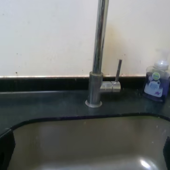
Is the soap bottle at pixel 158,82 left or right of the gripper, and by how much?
right: 0.207 m
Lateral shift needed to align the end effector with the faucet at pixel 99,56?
right: 0.020 m
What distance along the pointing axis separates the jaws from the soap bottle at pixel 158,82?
0.356 m
